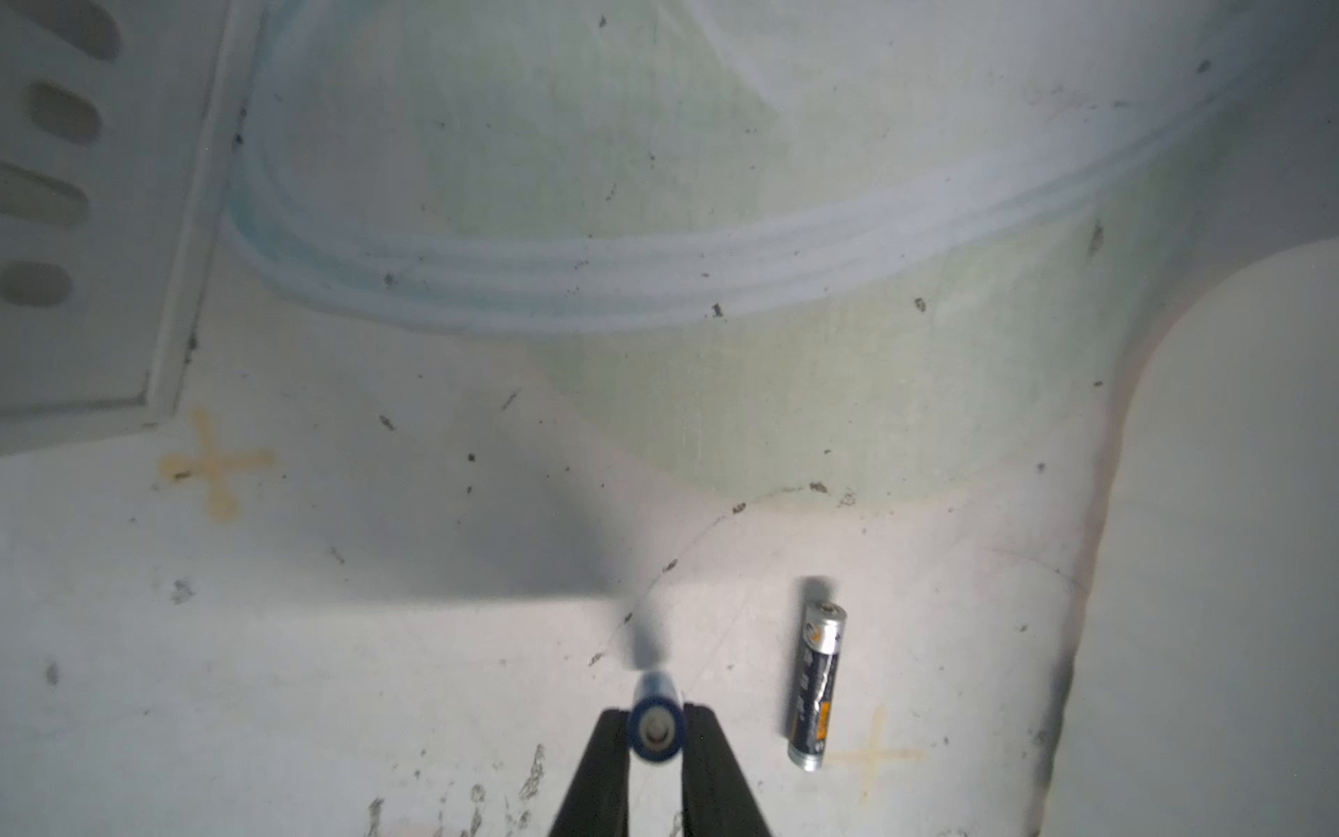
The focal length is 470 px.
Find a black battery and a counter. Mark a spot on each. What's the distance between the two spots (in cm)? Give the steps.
Black battery: pixel (816, 688), depth ≈ 12.2 cm
Counter: pixel (363, 653), depth ≈ 11.7 cm
Offset across the image ≈ 11.5 cm
Depth offset = 12.2 - 11.7 = 0.5 cm
Total distance = sqrt(offset across the image^2 + depth offset^2) = sqrt(11.5^2 + 0.5^2) = 11.5 cm
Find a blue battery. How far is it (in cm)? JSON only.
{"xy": [656, 736], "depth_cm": 8.5}
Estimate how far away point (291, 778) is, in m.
0.12
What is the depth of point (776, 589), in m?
0.12
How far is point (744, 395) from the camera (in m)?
0.11
